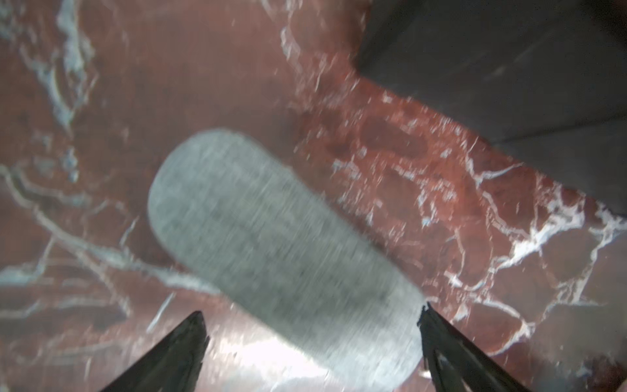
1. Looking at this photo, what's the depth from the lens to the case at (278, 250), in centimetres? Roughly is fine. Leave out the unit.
13
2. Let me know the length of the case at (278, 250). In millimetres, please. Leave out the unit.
204
